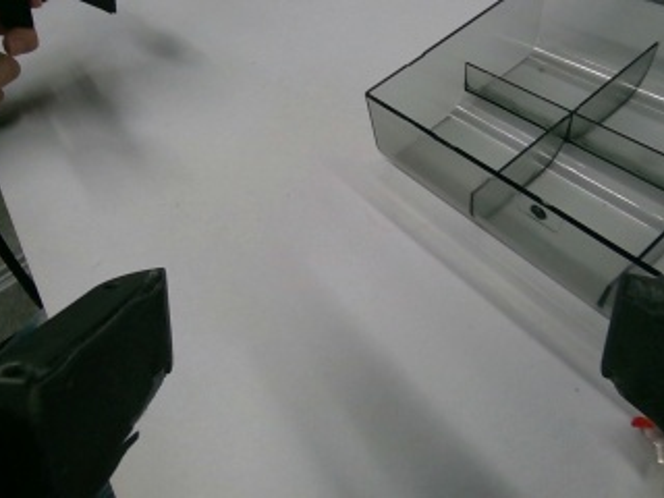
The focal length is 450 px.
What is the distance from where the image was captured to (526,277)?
0.586 feet

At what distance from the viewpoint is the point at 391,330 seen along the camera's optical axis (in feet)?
0.59

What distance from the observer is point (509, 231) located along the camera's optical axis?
176 mm

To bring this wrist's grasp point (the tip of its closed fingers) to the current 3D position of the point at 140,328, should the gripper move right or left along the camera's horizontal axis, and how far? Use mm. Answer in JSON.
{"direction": "left", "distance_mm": 43}

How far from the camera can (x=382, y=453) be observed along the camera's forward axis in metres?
0.16

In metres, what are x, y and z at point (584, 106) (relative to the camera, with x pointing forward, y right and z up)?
(0.192, 0.109, 0.062)

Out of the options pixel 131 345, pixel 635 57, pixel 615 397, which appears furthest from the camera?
pixel 635 57

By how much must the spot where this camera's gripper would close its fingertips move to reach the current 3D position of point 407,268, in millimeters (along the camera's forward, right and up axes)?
(82, 22, -2)

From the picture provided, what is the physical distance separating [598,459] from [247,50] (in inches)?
12.34

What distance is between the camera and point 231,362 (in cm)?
19.0

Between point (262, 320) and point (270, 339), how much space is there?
0.034ft

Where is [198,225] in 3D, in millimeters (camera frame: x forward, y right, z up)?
(239, -70, 13)

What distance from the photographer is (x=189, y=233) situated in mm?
237

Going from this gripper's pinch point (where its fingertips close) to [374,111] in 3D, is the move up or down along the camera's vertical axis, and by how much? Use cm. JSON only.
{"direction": "up", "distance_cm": 6.7}

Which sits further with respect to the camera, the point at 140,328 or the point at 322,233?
the point at 322,233

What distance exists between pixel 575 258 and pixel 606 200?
5.5 centimetres

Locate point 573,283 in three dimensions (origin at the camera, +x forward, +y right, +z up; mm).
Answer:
(164, 89, -13)

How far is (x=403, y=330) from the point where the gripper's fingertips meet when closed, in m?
0.07

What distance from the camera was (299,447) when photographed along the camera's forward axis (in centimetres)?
16.4

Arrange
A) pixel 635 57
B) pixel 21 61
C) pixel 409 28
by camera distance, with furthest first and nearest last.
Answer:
pixel 21 61
pixel 409 28
pixel 635 57

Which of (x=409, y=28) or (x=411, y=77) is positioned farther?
(x=409, y=28)

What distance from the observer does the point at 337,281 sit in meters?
0.20

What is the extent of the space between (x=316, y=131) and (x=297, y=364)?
0.446 feet

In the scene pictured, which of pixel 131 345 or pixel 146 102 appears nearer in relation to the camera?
pixel 131 345

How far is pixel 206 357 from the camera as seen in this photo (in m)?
0.19

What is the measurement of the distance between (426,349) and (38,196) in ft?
0.85

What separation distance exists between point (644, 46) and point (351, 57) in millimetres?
159
